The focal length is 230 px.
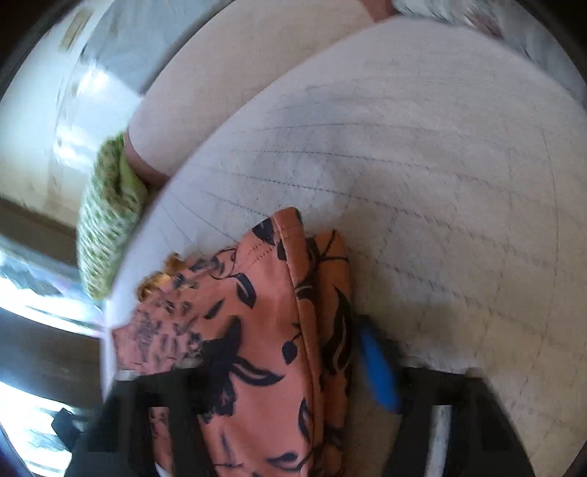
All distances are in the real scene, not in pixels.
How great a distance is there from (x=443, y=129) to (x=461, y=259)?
0.366 feet

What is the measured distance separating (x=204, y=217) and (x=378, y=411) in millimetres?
308

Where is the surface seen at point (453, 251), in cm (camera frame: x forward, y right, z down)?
(10.9, 9.3, -0.2)

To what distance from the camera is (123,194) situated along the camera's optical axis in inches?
18.48

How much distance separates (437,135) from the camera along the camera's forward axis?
13.5cm

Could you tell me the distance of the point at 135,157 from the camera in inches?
19.16

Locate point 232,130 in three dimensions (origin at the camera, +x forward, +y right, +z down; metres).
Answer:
(0.372, -0.119, -0.238)

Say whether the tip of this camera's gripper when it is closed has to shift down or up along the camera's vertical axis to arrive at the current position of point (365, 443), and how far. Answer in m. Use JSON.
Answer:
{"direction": "down", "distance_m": 0.078}

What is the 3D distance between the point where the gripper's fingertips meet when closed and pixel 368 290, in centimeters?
4.7

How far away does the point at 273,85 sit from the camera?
348 mm

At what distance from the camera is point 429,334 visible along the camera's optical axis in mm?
104

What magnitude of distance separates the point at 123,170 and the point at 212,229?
0.504 metres

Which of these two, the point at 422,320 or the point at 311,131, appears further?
the point at 311,131

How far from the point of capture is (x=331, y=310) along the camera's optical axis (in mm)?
120

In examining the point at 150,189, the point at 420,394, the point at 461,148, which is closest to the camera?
the point at 420,394

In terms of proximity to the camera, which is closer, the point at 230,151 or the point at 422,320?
the point at 422,320

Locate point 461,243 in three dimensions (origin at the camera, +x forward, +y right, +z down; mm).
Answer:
(107, 98, -7)

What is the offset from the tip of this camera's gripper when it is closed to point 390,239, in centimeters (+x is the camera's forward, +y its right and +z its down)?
(0.8, 6.0, -4.7)

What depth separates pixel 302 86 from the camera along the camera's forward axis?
0.284 metres

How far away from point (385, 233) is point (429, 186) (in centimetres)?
4.7

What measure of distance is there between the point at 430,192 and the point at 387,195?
1.27 inches

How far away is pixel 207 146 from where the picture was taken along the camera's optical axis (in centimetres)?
42.0

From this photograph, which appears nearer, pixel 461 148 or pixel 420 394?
pixel 420 394

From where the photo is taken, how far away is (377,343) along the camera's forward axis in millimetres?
88

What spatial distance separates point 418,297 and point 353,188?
9.7 cm

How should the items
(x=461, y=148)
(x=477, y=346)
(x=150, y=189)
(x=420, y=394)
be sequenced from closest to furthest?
(x=420, y=394) → (x=477, y=346) → (x=461, y=148) → (x=150, y=189)

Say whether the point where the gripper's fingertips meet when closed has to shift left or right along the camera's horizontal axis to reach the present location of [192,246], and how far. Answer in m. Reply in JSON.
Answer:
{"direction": "left", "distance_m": 0.150}
